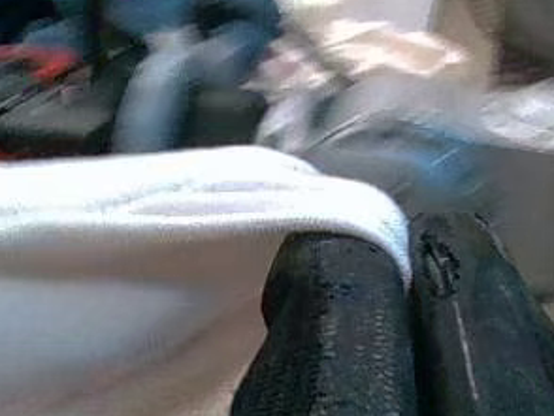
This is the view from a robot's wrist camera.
Operator: What depth would a depth sensor at the camera report for the point at (85,245) (cm)?
Robot: 8.5
Operator: how far between the point at (40,219) and the point at (85,245)
[cm]
Robot: 0.6
Operator: Depth of the point at (279,247) from the viewer (cm)?
Robot: 8.4
Operator: depth of the point at (334,320)
[cm]
Robot: 6.8
